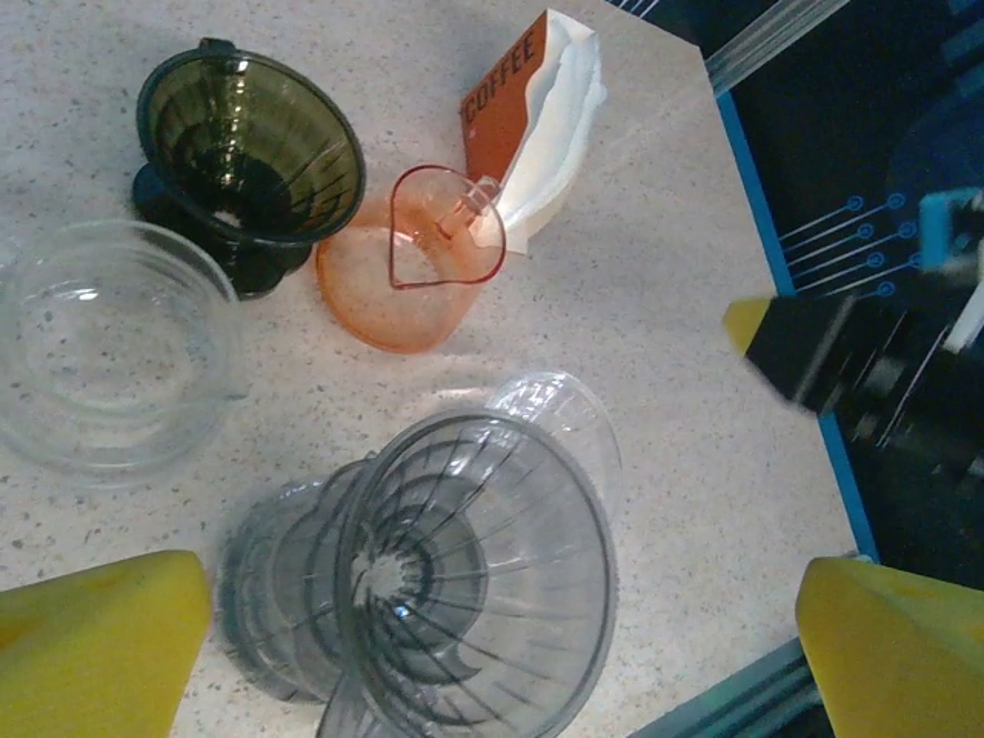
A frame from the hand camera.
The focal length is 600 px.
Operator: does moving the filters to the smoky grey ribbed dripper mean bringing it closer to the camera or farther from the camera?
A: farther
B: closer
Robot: B: closer
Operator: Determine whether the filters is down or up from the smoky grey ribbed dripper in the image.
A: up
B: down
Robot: A: up
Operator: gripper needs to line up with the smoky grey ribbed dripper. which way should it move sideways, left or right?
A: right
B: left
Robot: B: left
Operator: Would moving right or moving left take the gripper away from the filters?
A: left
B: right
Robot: A: left
